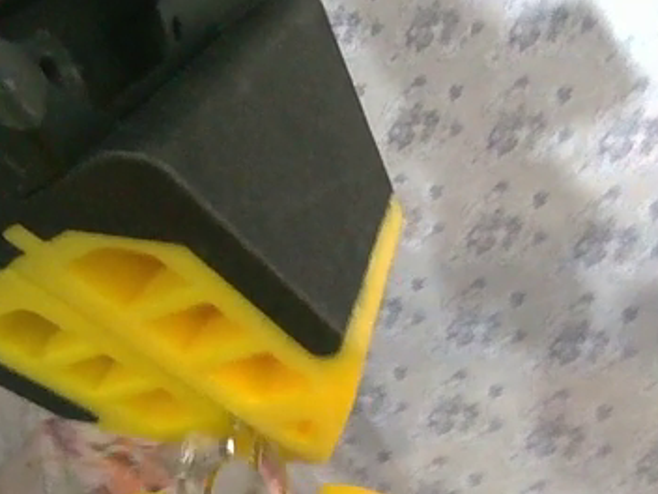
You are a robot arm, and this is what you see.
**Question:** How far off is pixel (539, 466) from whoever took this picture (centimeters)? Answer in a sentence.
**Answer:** The scene depth at pixel (539, 466) is 66.9 centimetres.

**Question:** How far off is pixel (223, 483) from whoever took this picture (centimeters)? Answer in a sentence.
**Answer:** From where the picture was taken, pixel (223, 483) is about 10.6 centimetres away.

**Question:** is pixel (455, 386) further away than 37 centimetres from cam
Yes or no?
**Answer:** yes

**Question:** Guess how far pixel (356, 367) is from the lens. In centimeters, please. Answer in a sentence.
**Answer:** The depth of pixel (356, 367) is 9.4 centimetres.

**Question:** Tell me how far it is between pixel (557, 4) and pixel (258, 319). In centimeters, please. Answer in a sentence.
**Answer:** The real-world distance between pixel (557, 4) and pixel (258, 319) is approximately 60.6 centimetres.

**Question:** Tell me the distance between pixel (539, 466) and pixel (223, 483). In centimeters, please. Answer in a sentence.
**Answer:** Pixel (223, 483) lies at a distance from pixel (539, 466) of about 61.9 centimetres.

